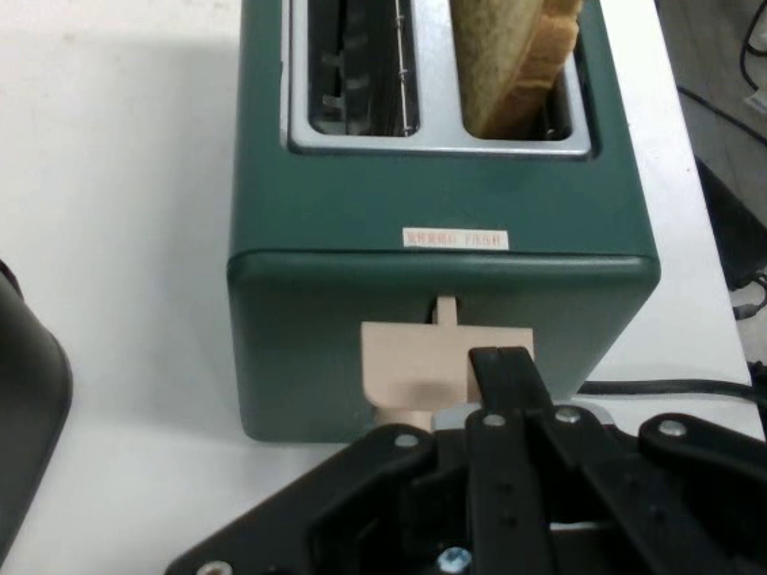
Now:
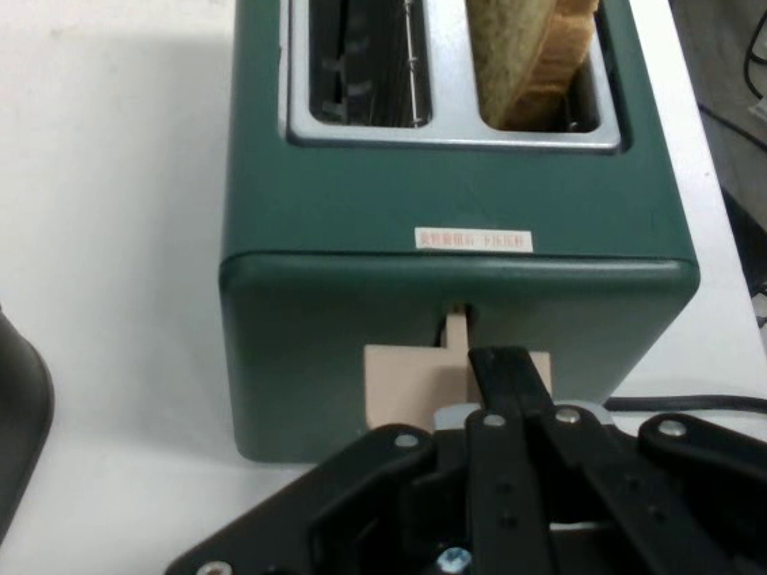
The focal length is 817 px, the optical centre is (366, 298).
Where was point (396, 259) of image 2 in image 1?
[386, 256]
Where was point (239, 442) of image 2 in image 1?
[246, 424]
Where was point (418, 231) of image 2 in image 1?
[405, 231]
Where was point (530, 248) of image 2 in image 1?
[506, 246]
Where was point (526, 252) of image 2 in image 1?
[502, 250]
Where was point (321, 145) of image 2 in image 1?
[319, 153]
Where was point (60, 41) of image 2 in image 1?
[73, 45]
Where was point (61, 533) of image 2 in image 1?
[81, 507]
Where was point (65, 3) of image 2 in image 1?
[77, 8]
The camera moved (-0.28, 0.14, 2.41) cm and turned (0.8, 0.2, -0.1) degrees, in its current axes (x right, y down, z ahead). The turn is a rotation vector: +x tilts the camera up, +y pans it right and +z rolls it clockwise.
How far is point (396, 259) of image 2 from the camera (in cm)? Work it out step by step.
Same point in image 1: (386, 256)
Lens distortion: small
With the camera's turn undone = (386, 256) rotated by (-0.8, -0.2, 0.1) degrees = (383, 267)
Shift in x = 383 - 396 = -13 px
Pixels from centre = 383 - 366 = 17 px
Depth = (focal length · move right - pixels from centre · move ahead) / shift = (817 · (-0.28) - 17 · 2.41) / (-13) = (-228.76 - 40.97) / (-13) = -269.73 / (-13) = 20.7 cm
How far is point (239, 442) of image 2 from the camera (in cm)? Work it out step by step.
Same point in image 1: (246, 424)
Lens distortion: small
With the camera's turn undone = (246, 424) rotated by (-0.8, -0.2, 0.1) degrees = (243, 436)
Shift in y = 436 - 442 = -6 px, too small to triangulate
Depth ≈ 31.7 cm
